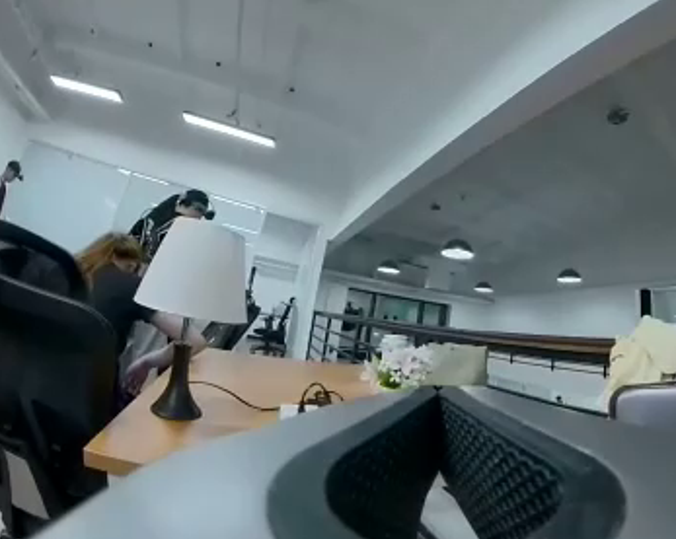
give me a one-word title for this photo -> office
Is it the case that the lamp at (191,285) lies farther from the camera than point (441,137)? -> No
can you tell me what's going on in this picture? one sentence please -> it's a tilted view of a bright office with a wooden desk, a white-shaded lamp, some white flowers, black chairs and a few people in the background.
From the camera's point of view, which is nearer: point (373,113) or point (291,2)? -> point (291,2)
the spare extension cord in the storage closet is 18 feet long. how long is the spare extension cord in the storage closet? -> the spare extension cord is 18 feet long.
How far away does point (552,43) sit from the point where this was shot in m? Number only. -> 0.90
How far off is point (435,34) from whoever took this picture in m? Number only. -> 2.20
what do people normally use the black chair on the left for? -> it's normally used for sitting on while working at a desk.
